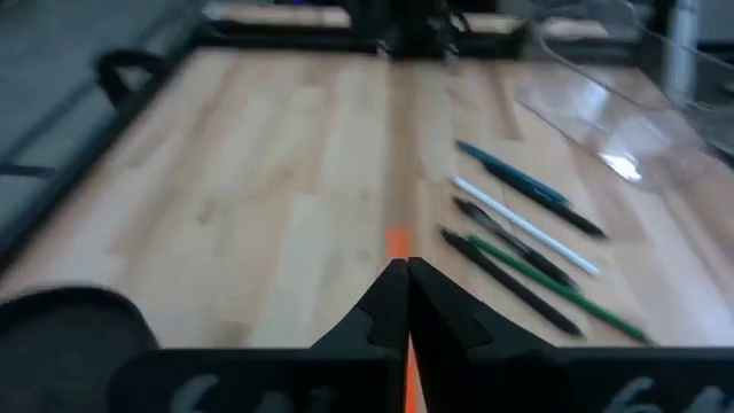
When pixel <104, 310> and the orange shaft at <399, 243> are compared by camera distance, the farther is the orange shaft at <399, 243>.
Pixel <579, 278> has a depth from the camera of 32.7 centimetres.
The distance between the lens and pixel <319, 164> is 42.5 centimetres.
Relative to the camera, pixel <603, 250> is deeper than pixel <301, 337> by 6.2 centimetres.
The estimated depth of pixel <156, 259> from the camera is 33.1 centimetres.
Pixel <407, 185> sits 40.3 centimetres from the camera.
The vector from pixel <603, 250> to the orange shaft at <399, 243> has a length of 19.2 centimetres.
